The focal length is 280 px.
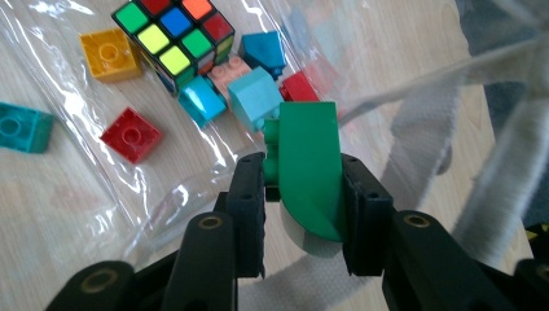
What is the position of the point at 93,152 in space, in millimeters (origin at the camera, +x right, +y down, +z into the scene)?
(-144, -3, 224)

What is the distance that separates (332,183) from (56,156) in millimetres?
233

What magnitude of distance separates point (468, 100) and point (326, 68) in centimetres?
16.9

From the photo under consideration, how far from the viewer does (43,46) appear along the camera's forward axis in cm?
21.7

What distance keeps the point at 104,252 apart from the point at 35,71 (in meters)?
0.150

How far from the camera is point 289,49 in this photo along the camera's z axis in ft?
0.855

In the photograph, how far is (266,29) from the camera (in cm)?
25.6

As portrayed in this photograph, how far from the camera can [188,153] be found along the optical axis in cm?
24.1

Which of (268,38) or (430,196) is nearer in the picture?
(268,38)

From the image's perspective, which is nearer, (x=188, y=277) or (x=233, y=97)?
(x=188, y=277)

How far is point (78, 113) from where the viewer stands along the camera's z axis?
0.222 meters

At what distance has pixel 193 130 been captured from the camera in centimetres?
24.2

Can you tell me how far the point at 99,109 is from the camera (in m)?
0.225

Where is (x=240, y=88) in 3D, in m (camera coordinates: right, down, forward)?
(-0.024, -0.048, 0.204)

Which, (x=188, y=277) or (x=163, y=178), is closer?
(x=188, y=277)

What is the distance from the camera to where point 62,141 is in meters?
0.220

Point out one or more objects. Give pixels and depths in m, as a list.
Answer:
- puzzle cube (172, 35): 0.183 m
- orange brick (110, 55): 0.210 m
- red brick (131, 134): 0.213 m

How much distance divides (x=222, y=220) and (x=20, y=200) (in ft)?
0.766
